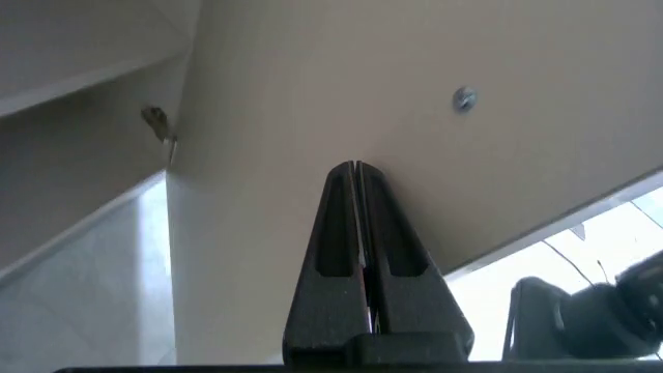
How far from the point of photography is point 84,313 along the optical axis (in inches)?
21.91

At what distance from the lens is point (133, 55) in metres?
0.39

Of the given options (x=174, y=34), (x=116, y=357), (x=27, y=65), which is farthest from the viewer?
(x=116, y=357)

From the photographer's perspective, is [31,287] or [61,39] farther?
[31,287]

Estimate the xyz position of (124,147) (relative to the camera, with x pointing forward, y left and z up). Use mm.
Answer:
(604, 368, 76)

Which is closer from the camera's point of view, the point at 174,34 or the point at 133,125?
the point at 174,34

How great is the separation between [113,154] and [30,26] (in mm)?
289

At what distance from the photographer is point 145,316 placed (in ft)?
1.96

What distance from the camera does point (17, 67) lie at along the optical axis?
1.016 ft

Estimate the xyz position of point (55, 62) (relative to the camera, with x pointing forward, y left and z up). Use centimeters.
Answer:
(33.2, 27.2, 12.6)

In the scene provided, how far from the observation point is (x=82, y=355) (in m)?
0.53

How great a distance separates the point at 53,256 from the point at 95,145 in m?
0.20

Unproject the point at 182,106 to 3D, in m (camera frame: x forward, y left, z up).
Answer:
(0.503, 0.219, 0.125)

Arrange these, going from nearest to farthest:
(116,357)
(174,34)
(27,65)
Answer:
(27,65) < (174,34) < (116,357)

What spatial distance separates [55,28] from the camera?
350mm

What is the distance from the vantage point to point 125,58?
1.237 feet

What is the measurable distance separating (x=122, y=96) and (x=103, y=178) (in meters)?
0.14

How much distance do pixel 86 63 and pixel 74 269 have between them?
1.321 feet

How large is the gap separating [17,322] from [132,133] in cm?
33.9

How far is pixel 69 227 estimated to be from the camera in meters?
0.51

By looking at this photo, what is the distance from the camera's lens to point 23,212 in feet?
1.60

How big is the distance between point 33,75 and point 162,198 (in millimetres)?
419
